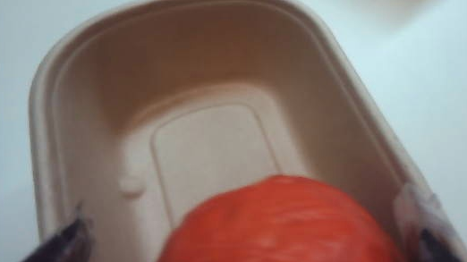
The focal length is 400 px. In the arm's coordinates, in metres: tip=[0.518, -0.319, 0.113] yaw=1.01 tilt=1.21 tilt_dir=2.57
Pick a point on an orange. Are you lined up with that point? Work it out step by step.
Orange: at (281, 232)
Going straight down, the gripper lands at: (243, 234)
Error right in the image ≈ 0.009 m
Error up in the image ≈ -0.001 m
Image right, in the arm's axes = (cos(yaw), sin(yaw)) = (cos(1.01), sin(1.01)) = (0.532, 0.847)
Image up, in the arm's axes = (-sin(yaw), cos(yaw)) = (-0.847, 0.532)
Move = error right × image right + error up × image up = 0.009 × (0.532, 0.847) + (-0.001) × (-0.847, 0.532) = (0.006, 0.007) m
Target = tip + move = (0.518, -0.319) + (0.006, 0.007) = (0.524, -0.312) m
Distance to move = √(0.006² + 0.007²) = 0.009 m
Lined up (within 0.02 m)? 0.009 < 0.02, so yes
